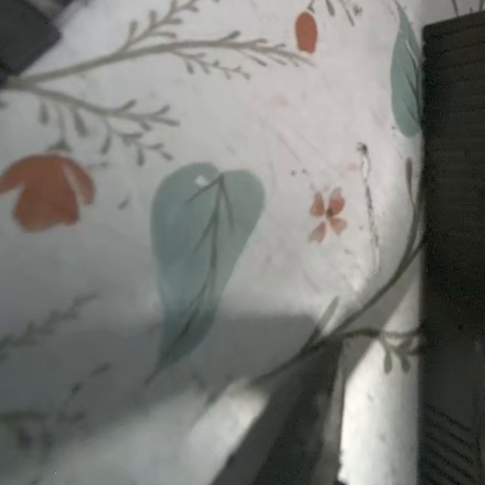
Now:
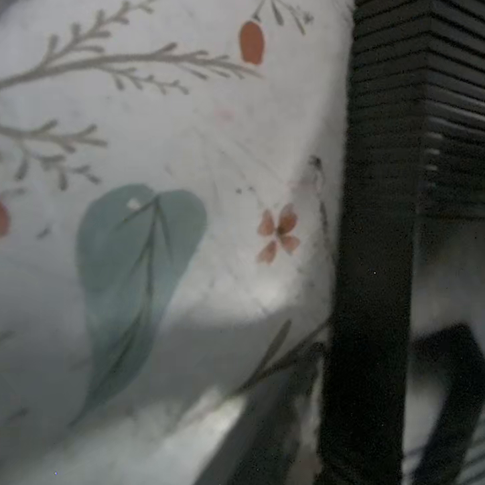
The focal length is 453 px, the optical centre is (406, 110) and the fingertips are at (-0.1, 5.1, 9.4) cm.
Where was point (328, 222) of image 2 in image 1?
[373, 206]
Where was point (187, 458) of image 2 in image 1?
[247, 421]
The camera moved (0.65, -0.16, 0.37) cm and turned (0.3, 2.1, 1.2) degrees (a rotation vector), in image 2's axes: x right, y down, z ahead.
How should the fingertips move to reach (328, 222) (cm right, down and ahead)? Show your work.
Match in image 1: (373, 206)
Lens distortion: small
With the camera's turn undone = (373, 206) rotated by (-0.3, -2.1, -1.2) degrees = (358, 210)
Disparity in x = 358 - 328 = 30 px
Pixels from centre = 358 - 406 = -48 px
Depth = (focal length * move right - pixels from centre * move ahead) / disparity = (453 * 0.65 - (-48) * 0.37) / 30 = (294.45 - (-17.76)) / 30 = 312.21 / 30 = 10.4 cm
Right of the camera: about -1.8 cm
Down from the camera: about 2.4 cm
Offset = (right, down, depth) - fingertips = (-1.8, 2.4, 10.4) - (-0.1, 5.1, 9.4) = (-1.7, -2.7, 1.0) cm
Between the fingers? no
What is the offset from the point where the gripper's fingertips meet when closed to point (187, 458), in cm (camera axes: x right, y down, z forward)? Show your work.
Match in image 1: (247, 421)
Lens distortion: small
With the camera's turn undone = (247, 421) rotated by (-0.3, -2.1, -1.2) degrees = (234, 432)
Disparity in x = 234 - 187 = 47 px
Pixels from centre = 234 - 406 = -172 px
Depth = (focal length * move right - pixels from centre * move ahead) / disparity = (453 * 0.65 - (-172) * 0.37) / 47 = (294.45 - (-63.64)) / 47 = 358.09 / 47 = 7.6 cm
Right of the camera: about -3.7 cm
Down from the camera: about 5.5 cm
Offset = (right, down, depth) - fingertips = (-3.7, 5.5, 7.6) - (-0.1, 5.1, 9.4) = (-3.6, 0.4, -1.8) cm
Between the fingers? maybe
